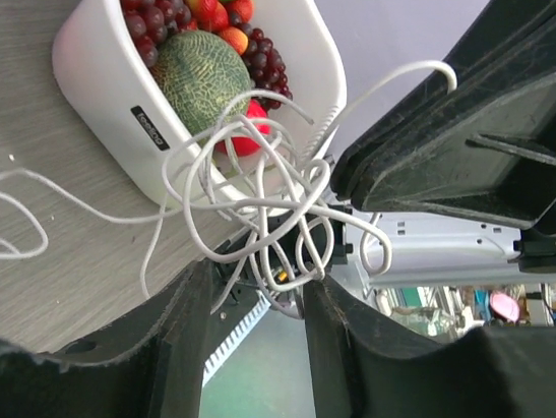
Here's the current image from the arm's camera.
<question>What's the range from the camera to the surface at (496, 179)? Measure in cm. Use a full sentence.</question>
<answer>Looking through the camera, the surface at (496, 179) is about 13.5 cm away.</answer>
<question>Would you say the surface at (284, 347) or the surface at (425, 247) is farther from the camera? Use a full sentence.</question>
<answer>Of the surface at (284, 347) and the surface at (425, 247), the one sitting further away is the surface at (284, 347).</answer>
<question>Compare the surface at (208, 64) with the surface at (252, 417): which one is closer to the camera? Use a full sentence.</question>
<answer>Out of the surface at (208, 64) and the surface at (252, 417), closest to the camera is the surface at (208, 64).</answer>
